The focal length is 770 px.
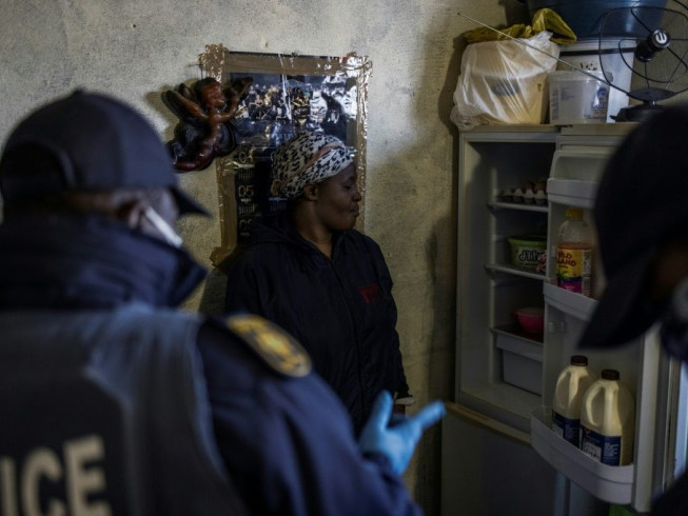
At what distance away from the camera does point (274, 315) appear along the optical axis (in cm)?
218

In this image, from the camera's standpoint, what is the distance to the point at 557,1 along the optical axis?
8.31 feet

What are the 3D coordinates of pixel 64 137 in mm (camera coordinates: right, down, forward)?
(-350, -151, 965)

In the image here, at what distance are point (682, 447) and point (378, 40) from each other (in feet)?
5.11

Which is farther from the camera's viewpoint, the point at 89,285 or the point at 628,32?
the point at 628,32

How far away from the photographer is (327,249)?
2369 mm

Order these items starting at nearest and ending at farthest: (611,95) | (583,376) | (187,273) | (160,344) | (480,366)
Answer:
1. (160,344)
2. (187,273)
3. (583,376)
4. (611,95)
5. (480,366)

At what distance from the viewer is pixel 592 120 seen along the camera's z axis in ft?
7.70

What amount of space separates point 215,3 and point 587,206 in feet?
3.97

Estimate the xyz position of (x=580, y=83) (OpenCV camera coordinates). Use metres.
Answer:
(0.72, -0.53, 2.35)

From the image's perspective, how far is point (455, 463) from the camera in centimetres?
284

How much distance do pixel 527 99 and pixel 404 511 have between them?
1.88m

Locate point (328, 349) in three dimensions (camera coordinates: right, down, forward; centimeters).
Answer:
(-5, 26, 222)

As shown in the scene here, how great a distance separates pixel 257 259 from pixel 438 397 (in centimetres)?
109

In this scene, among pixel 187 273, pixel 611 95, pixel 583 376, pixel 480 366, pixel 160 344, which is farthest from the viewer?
pixel 480 366

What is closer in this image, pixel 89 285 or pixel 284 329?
pixel 89 285

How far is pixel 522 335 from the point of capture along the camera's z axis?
277cm

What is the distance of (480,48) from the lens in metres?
2.59

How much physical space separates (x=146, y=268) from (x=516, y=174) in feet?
6.88

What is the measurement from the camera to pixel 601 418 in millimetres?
1929

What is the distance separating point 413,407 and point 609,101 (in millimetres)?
1279

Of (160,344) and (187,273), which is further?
(187,273)

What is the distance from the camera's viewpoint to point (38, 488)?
0.84 m
